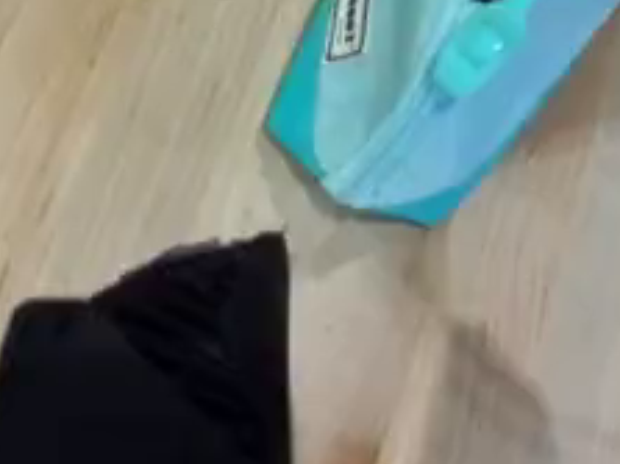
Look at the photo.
### distance from camera to point <348, 429>? Answer in metres. Just the number.
0.361

### Is the bag at <387, 134> at less than 0.7m from the camera?
yes

### Give the depth of point <571, 295> relative to the camera. Answer in metres. Just the number.
0.390

### Length of the straight line joining the bag at <387, 134> and point <524, 143>? Answer in metres. Just the number.
0.099

### How far do you reckon point <462, 137> is from point <340, 176>? Answer in metres. Just the number.
0.043

### Distance of point <65, 176> from the lens? Answer in metres. Just the number.
0.365

